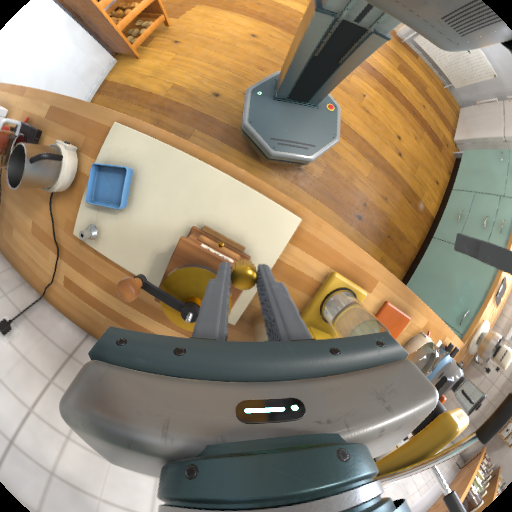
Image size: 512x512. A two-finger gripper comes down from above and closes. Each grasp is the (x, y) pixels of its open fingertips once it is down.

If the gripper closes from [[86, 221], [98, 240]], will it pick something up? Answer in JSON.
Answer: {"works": true}

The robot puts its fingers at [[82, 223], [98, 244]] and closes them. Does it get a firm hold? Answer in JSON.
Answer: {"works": true}

